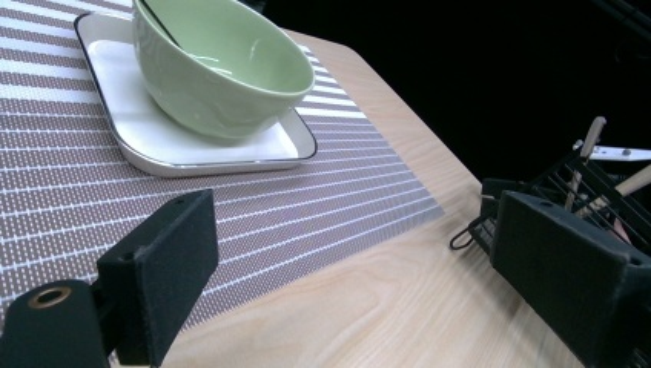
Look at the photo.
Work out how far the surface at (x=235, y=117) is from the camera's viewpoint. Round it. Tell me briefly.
The surface at (x=235, y=117) lies at roughly 20 centimeters from the camera.
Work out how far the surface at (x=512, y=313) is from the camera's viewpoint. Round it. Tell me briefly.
The surface at (x=512, y=313) lies at roughly 31 centimeters from the camera.
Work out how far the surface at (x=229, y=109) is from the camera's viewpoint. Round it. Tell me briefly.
The surface at (x=229, y=109) lies at roughly 20 centimeters from the camera.
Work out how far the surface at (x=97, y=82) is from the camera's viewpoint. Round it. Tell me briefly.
The surface at (x=97, y=82) lies at roughly 20 centimeters from the camera.
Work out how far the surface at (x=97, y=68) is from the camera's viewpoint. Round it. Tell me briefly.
The surface at (x=97, y=68) lies at roughly 23 centimeters from the camera.
